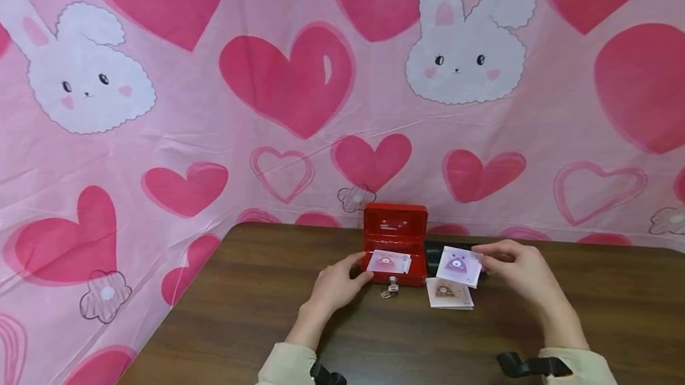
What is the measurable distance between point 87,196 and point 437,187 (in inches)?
23.66

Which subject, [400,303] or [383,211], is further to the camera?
[383,211]

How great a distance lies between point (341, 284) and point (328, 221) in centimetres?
26.3

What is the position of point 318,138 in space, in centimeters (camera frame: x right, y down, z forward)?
(-4.7, -12.0, 61.3)

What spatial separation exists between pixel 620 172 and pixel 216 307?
2.582ft

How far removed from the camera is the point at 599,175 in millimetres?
578

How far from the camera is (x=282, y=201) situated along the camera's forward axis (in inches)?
28.99

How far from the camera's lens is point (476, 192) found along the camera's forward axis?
2.074 ft

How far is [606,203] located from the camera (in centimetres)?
61.0

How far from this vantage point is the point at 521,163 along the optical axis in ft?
1.944

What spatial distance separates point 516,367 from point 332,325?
275mm

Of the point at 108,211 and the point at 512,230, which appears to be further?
the point at 512,230

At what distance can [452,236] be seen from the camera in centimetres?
72.6

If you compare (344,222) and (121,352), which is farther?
(344,222)

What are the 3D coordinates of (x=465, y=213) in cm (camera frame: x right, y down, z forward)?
(26.7, 5.1, 67.2)

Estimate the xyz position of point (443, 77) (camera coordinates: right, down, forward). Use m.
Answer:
(0.167, -0.212, 0.515)

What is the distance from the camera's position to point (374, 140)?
59.9cm

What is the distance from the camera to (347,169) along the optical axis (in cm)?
65.1

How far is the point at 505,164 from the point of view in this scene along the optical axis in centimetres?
59.2

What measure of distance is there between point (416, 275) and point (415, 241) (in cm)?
7.8

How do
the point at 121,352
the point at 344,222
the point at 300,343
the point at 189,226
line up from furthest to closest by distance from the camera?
the point at 344,222 > the point at 189,226 > the point at 121,352 > the point at 300,343

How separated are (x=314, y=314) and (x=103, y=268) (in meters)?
0.331

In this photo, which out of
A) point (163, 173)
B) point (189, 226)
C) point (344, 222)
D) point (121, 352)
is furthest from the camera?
point (344, 222)
